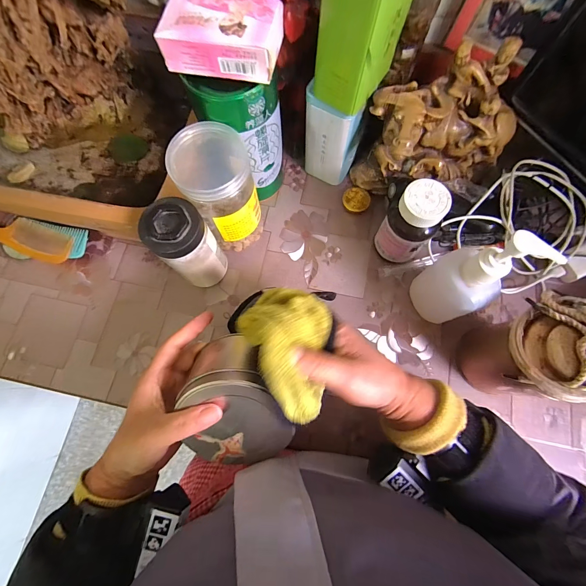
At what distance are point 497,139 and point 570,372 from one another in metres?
0.30

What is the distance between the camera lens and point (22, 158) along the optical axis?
0.41m

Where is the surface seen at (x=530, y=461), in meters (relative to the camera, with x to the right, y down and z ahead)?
(0.199, 0.141, 0.246)

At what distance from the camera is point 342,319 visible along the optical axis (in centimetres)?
40.4

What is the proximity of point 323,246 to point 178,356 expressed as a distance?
24.8 cm

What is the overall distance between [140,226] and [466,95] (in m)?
0.41

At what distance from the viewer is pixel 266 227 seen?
0.44 metres

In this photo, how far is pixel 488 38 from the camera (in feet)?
1.24

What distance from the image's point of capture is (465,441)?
0.806ft

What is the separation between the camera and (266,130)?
1.101 ft

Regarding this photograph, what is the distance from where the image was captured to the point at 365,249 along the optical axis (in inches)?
16.93

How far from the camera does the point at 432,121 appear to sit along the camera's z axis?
348 mm

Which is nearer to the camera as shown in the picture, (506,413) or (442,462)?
(442,462)

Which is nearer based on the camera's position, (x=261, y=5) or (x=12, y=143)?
(x=261, y=5)

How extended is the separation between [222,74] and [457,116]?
28.7 centimetres

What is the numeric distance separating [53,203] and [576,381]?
0.57m

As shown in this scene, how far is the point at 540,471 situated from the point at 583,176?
373 millimetres

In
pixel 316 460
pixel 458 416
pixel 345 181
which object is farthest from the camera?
pixel 345 181

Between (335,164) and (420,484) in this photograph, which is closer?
(420,484)

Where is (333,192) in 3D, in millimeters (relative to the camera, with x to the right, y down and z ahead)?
(63, -156, 458)

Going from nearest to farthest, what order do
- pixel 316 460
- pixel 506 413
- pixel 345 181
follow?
1. pixel 316 460
2. pixel 506 413
3. pixel 345 181

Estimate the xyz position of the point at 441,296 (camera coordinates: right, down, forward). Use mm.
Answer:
(171, 4, 339)

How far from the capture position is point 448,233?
0.41 meters
